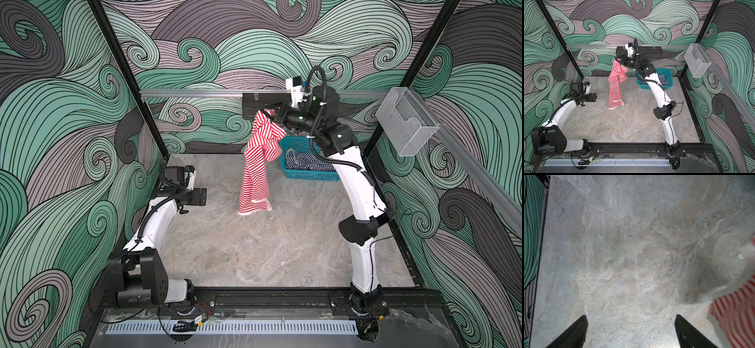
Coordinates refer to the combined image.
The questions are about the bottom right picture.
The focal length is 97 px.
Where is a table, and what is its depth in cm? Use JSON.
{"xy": [705, 280], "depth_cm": 25.5}
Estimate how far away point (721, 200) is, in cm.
30.0
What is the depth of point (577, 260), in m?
0.264
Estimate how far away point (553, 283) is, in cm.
25.2
